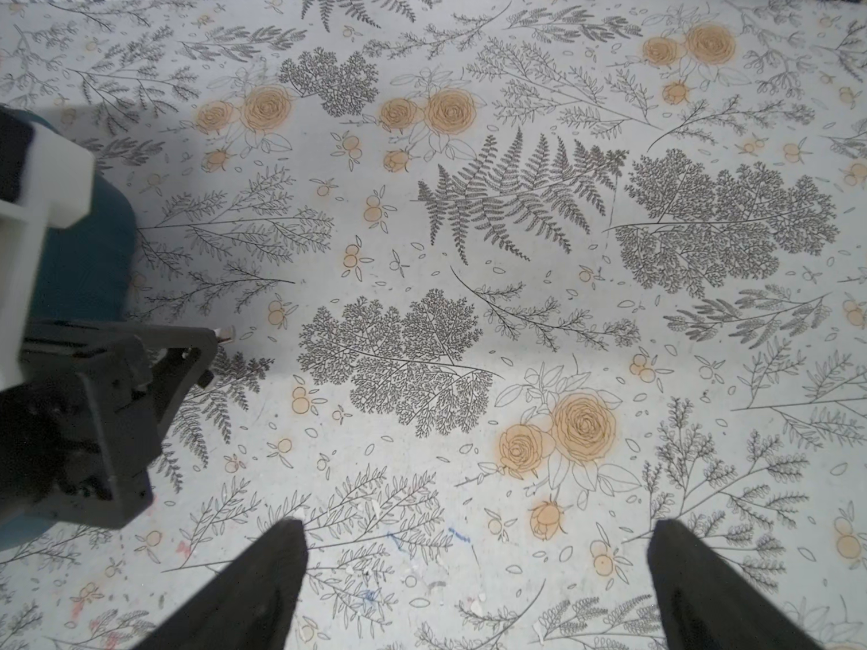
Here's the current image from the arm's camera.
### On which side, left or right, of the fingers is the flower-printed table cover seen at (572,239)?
Compared with the jaws, the flower-printed table cover seen at (572,239) is off to the right.

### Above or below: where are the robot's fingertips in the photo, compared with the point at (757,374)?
In the photo, the robot's fingertips are below the point at (757,374).

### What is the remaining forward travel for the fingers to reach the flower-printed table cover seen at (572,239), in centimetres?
Along the tool axis, the flower-printed table cover seen at (572,239) sits beyond the tool tip by 20.3 centimetres.

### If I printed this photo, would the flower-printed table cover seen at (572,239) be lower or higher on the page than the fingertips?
In the photo, the flower-printed table cover seen at (572,239) appears higher than the fingertips.

